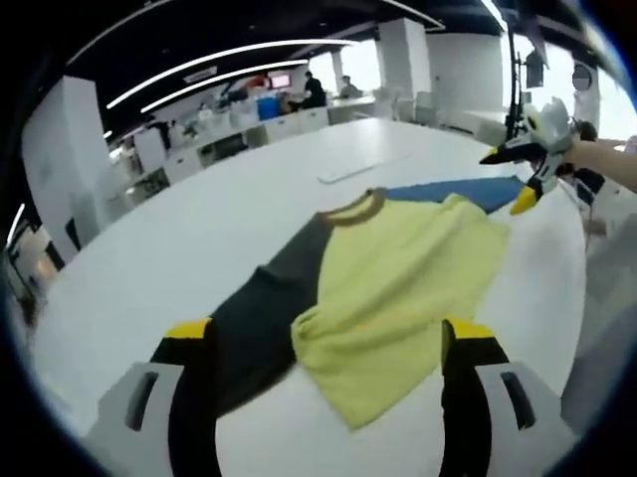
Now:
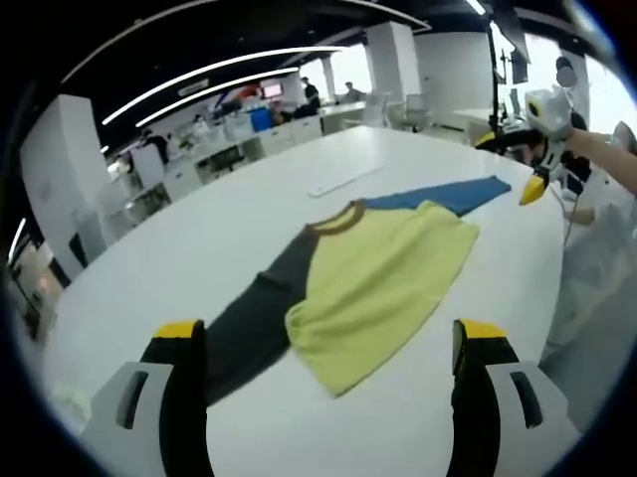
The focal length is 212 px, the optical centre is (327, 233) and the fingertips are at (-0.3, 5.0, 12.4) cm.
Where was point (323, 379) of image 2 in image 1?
[338, 407]
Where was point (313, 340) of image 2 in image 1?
[327, 356]
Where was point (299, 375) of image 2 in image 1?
[309, 398]
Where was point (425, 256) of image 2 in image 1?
[458, 257]
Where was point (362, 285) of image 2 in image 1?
[388, 288]
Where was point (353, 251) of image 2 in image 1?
[373, 246]
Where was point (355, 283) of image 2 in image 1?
[380, 285]
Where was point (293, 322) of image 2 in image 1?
[301, 332]
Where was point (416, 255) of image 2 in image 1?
[447, 255]
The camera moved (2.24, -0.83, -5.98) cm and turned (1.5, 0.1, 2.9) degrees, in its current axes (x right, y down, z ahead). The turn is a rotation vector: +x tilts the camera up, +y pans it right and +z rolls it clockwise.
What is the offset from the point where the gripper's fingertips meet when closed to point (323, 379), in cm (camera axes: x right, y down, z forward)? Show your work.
Same point in image 1: (338, 407)
Lens distortion: too large to triangulate
Depth by eye ≈ 19.4 cm
Right of the camera ≈ -0.4 cm
Down from the camera ≈ 16.2 cm
From the fingertips = (right, down, depth) - fingertips = (-0.4, 16.2, 19.4) - (-0.3, 5.0, 12.4) = (-0.1, 11.2, 7.0) cm
If I closed now, would that point be between the fingertips? no
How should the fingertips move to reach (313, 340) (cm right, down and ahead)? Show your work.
Same point in image 1: (327, 356)
Lens distortion: too large to triangulate
Depth by eye ≈ 23.3 cm
Right of the camera ≈ -1.7 cm
Down from the camera ≈ 13.0 cm
From the fingertips = (right, down, depth) - fingertips = (-1.7, 13.0, 23.3) - (-0.3, 5.0, 12.4) = (-1.4, 8.0, 10.9) cm
If I closed now, would that point be between the fingertips? no
